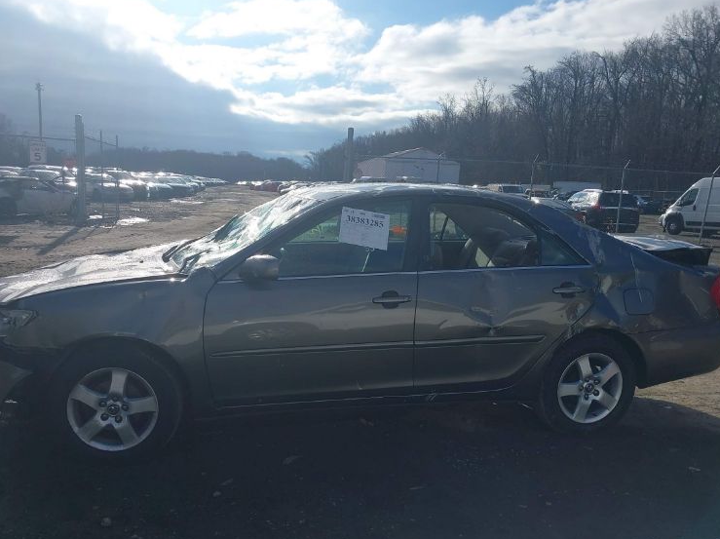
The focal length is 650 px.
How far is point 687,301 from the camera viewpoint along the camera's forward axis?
467cm

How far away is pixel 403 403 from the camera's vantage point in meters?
4.18

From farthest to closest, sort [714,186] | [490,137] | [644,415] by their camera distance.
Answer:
[490,137] → [714,186] → [644,415]

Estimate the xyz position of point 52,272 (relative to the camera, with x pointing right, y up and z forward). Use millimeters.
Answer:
(-2081, -20, 4338)

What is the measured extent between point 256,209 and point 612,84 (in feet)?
249

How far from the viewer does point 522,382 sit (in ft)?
14.3

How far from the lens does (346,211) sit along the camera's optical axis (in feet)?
14.1

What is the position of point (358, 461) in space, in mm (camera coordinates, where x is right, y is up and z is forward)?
(-12, -1181, 3957)

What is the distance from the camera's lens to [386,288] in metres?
4.06

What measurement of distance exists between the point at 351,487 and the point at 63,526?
1.49 meters

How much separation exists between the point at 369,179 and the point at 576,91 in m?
68.8

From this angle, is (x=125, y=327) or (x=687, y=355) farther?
(x=687, y=355)

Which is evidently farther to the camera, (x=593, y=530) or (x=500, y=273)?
(x=500, y=273)

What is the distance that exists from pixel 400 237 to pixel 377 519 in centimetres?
183

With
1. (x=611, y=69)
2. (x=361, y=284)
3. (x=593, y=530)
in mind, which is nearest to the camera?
(x=593, y=530)

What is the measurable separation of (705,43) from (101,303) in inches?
2779

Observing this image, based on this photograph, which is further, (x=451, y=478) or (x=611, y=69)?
(x=611, y=69)

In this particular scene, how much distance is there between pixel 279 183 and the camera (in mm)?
62213

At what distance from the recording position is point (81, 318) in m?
3.63

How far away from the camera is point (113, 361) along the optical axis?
3683 millimetres

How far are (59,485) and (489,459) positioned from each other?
253 centimetres

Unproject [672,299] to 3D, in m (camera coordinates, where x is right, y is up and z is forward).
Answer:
(2.21, -0.21, 4.62)

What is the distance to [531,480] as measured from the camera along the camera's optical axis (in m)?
3.82
